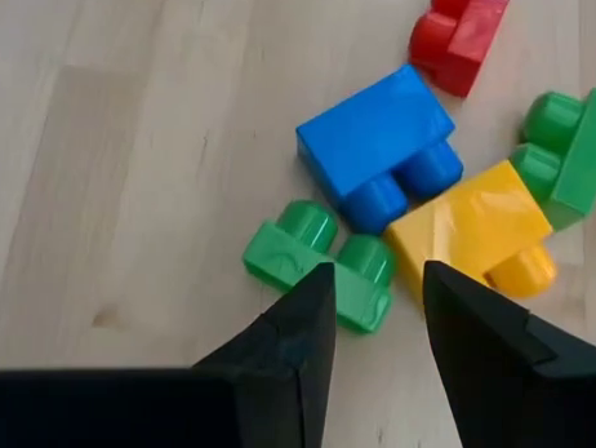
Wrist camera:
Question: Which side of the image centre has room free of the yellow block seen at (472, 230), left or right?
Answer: left

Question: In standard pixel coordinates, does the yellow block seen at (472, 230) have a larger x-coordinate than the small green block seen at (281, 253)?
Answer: yes

